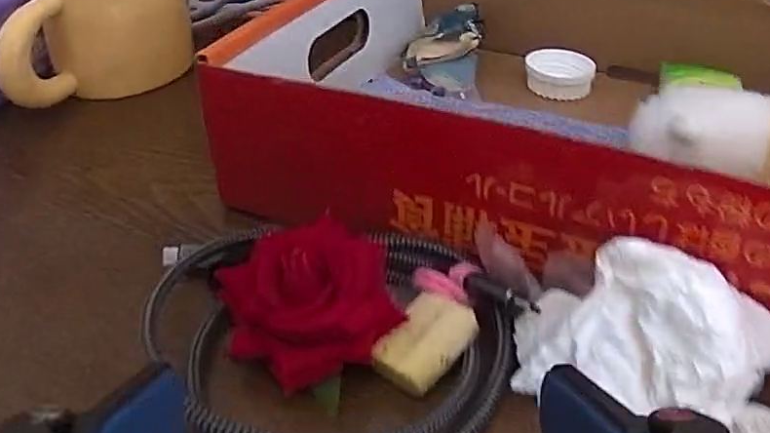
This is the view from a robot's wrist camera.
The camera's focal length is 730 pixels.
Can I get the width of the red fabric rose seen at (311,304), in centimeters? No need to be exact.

5 cm

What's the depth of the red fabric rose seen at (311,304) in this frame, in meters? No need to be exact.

0.22 m

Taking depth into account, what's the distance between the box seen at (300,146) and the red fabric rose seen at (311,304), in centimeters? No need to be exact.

8 cm

